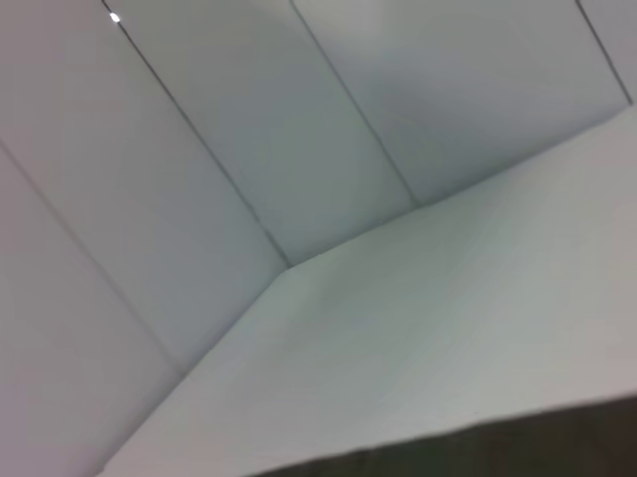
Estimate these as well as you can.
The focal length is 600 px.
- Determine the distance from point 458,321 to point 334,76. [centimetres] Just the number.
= 60.7
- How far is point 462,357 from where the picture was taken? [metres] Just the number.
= 0.577
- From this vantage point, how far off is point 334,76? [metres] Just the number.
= 1.097
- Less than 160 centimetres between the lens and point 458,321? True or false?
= true
